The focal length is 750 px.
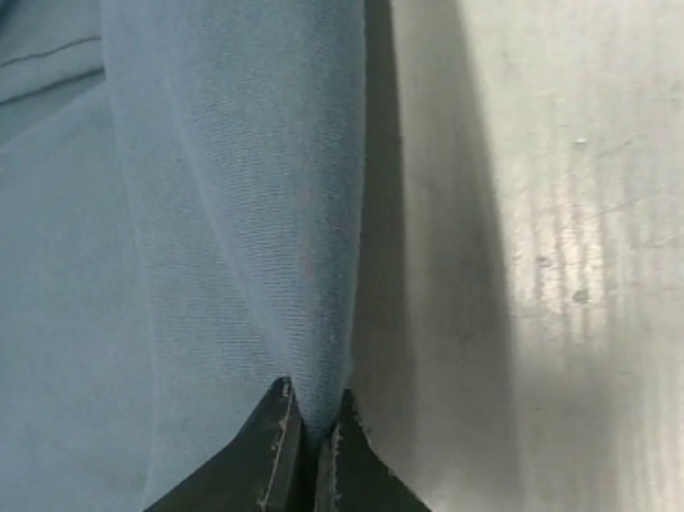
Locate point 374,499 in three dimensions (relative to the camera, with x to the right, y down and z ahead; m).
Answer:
(0.004, 0.029, 0.086)

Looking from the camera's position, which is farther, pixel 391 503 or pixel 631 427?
pixel 631 427

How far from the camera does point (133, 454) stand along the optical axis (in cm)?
21.3

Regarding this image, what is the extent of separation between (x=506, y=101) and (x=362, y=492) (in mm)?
106

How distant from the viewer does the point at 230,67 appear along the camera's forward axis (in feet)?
0.51

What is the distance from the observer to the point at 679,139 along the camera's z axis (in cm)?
15.0

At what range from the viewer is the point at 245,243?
15.1 cm

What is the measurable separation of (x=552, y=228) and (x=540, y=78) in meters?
0.03

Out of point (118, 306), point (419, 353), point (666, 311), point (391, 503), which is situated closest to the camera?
point (391, 503)

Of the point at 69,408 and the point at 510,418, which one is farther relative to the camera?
the point at 69,408

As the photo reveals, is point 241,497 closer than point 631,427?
Yes

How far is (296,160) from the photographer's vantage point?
148 mm

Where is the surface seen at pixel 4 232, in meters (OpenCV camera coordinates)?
(-0.106, -0.007, 0.235)

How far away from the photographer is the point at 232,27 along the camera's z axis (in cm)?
15.7

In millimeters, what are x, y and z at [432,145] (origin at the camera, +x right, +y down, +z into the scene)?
(21, -25, 175)

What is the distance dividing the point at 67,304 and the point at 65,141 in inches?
1.90

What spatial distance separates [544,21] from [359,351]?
0.09m

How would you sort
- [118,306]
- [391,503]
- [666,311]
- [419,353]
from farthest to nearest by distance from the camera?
[118,306]
[419,353]
[666,311]
[391,503]

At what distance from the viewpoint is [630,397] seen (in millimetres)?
154

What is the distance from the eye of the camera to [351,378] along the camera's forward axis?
0.18 meters

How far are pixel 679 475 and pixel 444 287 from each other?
64 mm

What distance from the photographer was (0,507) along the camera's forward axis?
24.1 cm

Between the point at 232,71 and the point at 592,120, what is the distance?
0.07 meters
